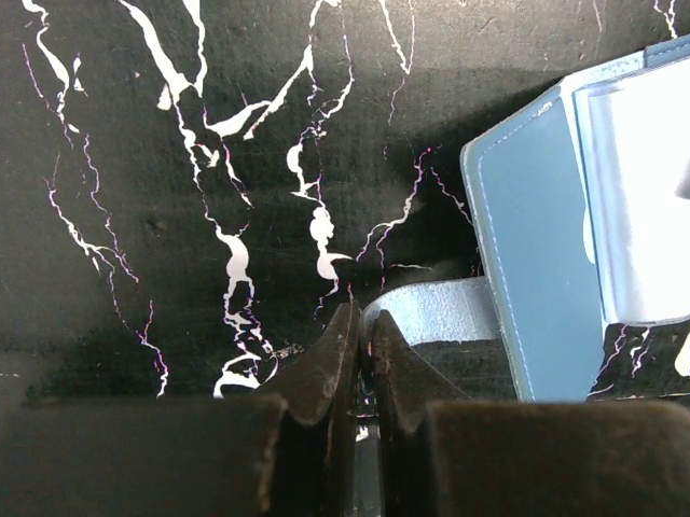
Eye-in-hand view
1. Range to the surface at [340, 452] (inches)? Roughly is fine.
about 3 inches
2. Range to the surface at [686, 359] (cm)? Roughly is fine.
about 20 centimetres
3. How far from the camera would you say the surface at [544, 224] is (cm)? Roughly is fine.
about 13 centimetres
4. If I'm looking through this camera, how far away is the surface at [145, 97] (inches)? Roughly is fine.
about 6 inches
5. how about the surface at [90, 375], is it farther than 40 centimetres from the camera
no
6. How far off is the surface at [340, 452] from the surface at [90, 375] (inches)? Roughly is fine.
about 6 inches
